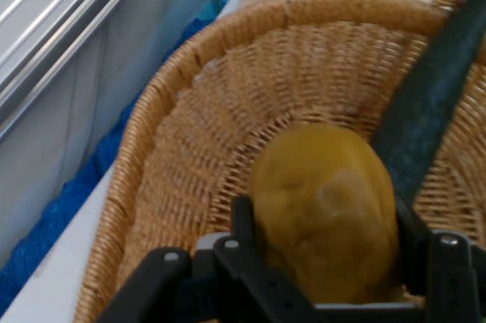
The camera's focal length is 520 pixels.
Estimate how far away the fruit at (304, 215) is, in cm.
15.5
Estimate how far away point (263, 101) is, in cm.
36.7
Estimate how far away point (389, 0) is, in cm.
33.2
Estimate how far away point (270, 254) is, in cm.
15.7
